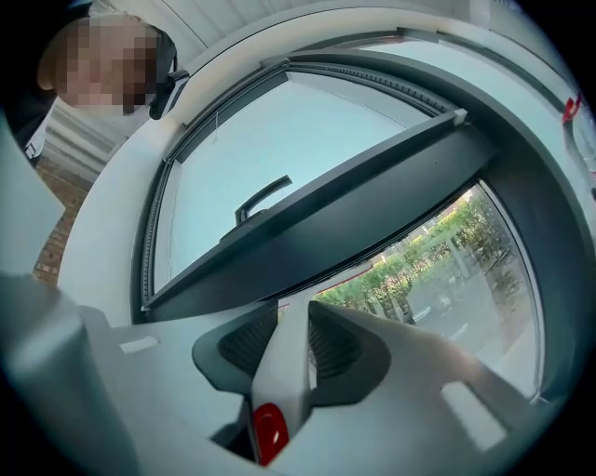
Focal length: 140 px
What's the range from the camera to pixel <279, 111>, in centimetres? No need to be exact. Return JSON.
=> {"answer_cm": 37}
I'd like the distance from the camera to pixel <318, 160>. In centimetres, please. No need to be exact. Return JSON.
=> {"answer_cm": 25}
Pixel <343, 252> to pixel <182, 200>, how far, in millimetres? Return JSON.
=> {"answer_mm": 630}
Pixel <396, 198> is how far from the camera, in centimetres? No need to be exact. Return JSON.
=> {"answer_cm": 13}
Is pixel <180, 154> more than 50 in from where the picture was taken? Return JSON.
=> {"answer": false}
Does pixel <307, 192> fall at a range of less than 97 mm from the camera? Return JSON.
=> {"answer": false}
